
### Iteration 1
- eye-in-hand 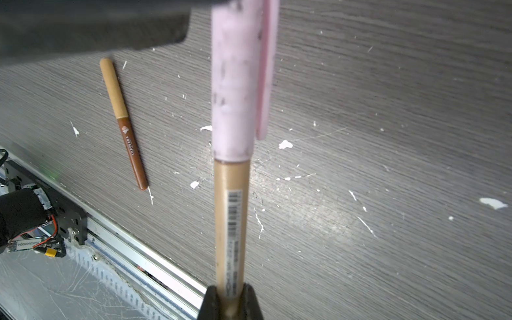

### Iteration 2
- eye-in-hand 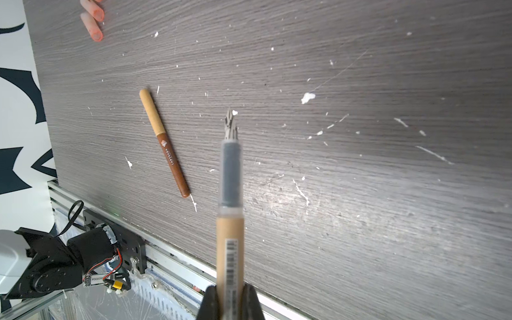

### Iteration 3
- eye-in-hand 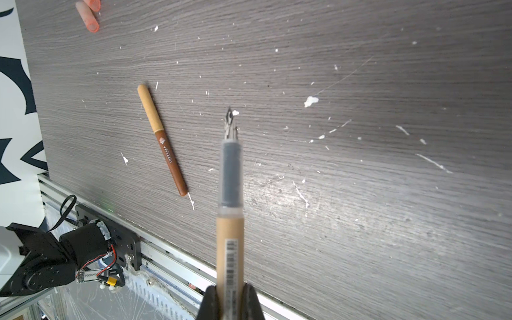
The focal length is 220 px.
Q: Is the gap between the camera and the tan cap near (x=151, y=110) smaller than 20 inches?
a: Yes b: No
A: a
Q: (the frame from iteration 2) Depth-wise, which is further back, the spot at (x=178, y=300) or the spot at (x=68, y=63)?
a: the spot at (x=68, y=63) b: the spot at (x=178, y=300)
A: a
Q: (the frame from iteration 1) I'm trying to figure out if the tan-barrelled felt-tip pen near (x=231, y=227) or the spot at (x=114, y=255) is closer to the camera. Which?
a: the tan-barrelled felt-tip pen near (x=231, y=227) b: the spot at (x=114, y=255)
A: a
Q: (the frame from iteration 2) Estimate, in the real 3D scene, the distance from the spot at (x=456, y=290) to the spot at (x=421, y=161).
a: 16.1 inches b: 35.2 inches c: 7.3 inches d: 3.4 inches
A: d
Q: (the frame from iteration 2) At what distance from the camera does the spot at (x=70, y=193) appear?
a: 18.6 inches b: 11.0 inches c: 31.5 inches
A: a
